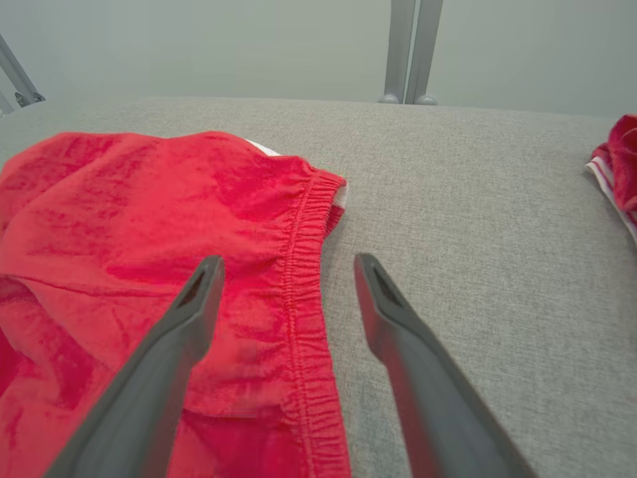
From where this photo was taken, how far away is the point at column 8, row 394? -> About 14.0 cm from the camera.
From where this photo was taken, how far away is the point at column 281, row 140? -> About 30.9 cm from the camera.
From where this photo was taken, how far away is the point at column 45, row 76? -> About 79.5 cm from the camera.
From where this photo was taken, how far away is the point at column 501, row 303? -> About 18.9 cm from the camera.
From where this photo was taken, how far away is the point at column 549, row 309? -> About 18.6 cm from the camera.
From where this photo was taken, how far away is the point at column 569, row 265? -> About 20.4 cm from the camera.
